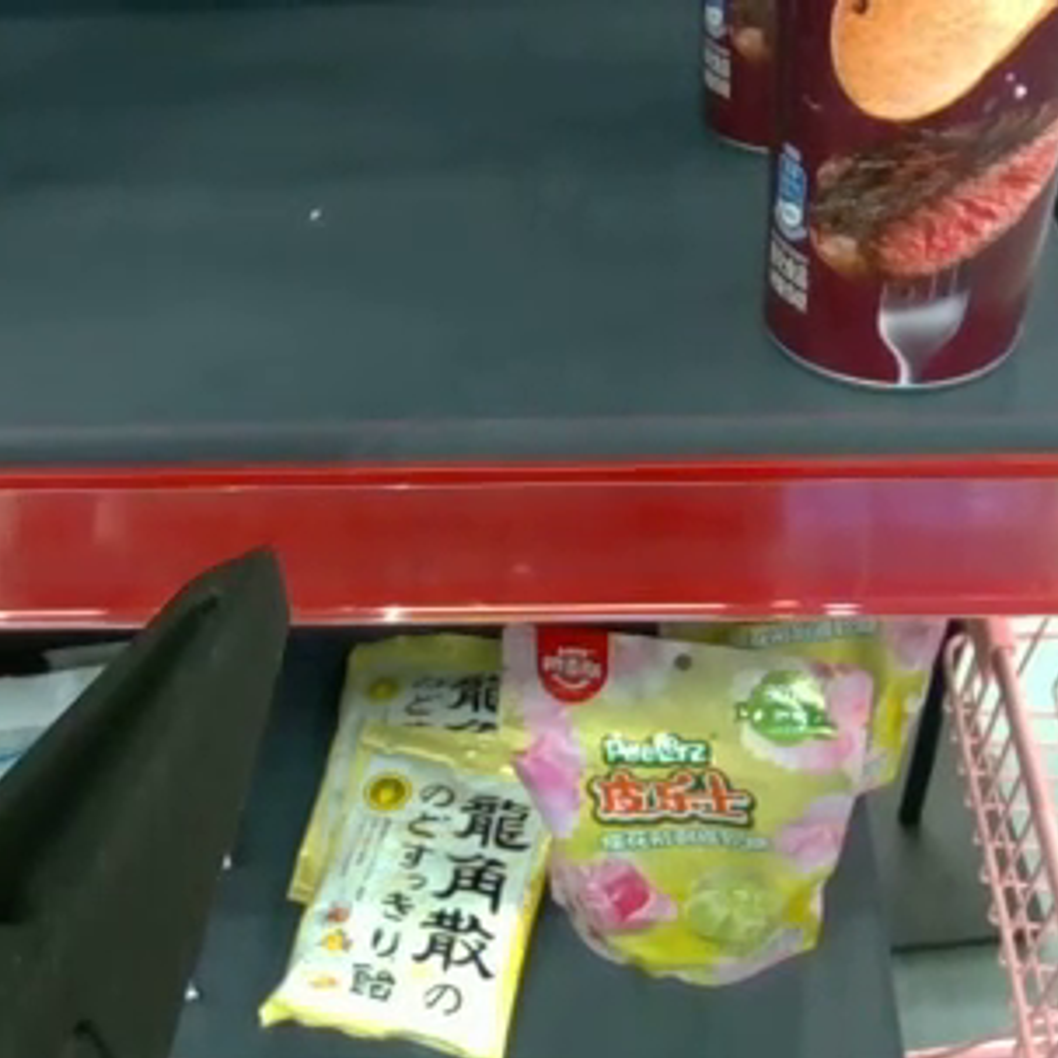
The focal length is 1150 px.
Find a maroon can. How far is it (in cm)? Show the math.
Position in the image: (920, 176)
Endpoints: (768, 186), (1051, 195)
Span in pixels = sqrt((1051 - 768)^2 + (195 - 186)^2) = 283 px
Real span ≈ 6.1 cm
Depth = focal length * real span / span in pixels = 1150 * 6.1 / 283 = 24.8 cm
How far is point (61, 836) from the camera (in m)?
0.085
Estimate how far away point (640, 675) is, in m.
0.523
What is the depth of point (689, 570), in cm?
27.7
